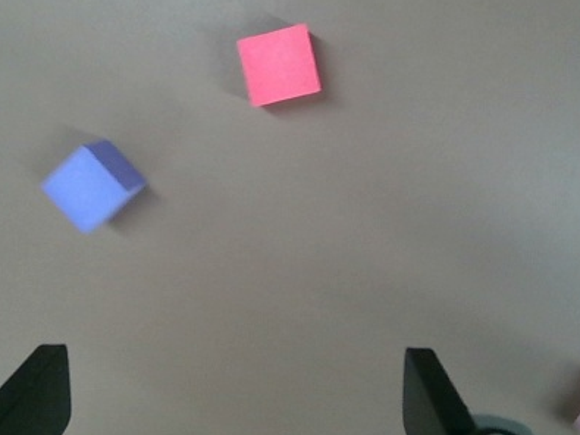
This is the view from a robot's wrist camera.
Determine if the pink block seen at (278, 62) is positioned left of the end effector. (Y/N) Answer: N
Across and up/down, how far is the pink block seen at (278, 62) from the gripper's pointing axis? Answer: It's 0.015 m right and 0.122 m up in the gripper's frame.
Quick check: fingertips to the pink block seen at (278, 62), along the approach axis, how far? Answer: 0.343 m or so.
